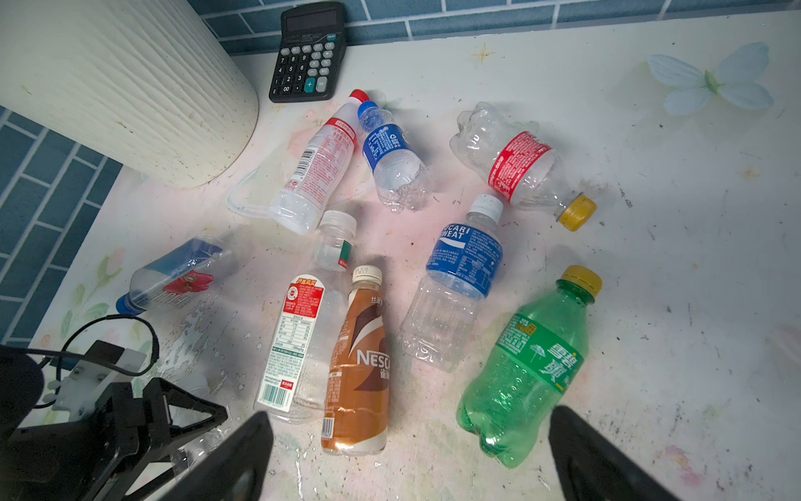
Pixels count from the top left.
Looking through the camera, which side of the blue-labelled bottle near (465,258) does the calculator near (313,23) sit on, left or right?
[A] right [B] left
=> [B] left
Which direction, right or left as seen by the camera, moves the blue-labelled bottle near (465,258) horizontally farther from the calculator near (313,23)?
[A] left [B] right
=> [B] right
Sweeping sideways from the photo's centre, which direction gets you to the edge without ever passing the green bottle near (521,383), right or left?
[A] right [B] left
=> [B] left
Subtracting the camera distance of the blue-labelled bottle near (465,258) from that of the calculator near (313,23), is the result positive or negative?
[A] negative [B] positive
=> [B] positive
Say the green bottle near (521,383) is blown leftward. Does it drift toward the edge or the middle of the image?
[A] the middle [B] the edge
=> [A] the middle
